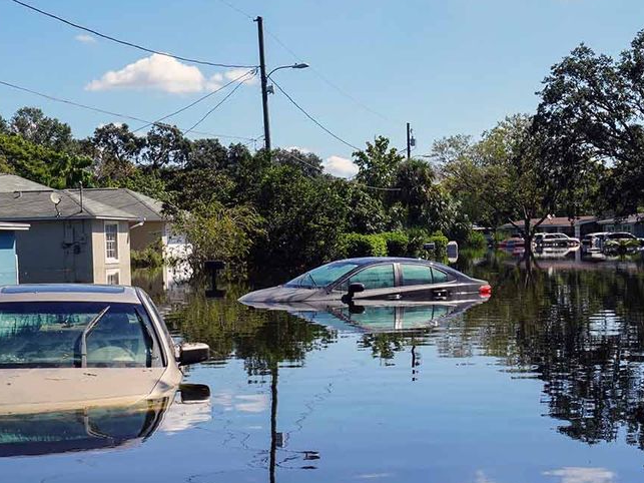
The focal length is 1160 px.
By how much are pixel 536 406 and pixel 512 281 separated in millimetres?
30306

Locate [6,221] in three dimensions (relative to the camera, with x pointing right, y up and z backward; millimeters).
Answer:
(-13115, 804, -48550)

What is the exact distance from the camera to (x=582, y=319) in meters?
22.9

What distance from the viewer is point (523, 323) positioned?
22107 mm

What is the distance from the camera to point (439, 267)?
86.4 ft

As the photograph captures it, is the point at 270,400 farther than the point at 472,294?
No

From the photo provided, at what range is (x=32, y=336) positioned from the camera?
434 inches

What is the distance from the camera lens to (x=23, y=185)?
55.9 metres

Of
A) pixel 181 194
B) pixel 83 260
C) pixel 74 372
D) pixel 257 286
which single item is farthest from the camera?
pixel 181 194

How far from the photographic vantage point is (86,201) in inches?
2034

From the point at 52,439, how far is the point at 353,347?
30.1ft

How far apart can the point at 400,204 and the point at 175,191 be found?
61.1ft

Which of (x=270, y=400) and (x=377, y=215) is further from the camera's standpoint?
(x=377, y=215)

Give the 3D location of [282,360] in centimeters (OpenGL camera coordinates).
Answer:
(-54, -164, -1598)

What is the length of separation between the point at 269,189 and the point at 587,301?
27918 millimetres

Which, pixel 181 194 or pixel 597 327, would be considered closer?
pixel 597 327

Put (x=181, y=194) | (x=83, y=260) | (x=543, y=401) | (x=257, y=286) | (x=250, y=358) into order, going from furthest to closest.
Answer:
(x=181, y=194)
(x=83, y=260)
(x=257, y=286)
(x=250, y=358)
(x=543, y=401)

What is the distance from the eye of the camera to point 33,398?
9617 millimetres

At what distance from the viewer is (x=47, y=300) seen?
10.7 metres

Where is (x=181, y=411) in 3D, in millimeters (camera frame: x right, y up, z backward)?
(-1354, -1641, -11184)

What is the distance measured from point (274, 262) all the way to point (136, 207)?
7.44 meters

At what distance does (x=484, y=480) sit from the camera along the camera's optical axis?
8024 millimetres

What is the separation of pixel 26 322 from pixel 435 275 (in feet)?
51.4
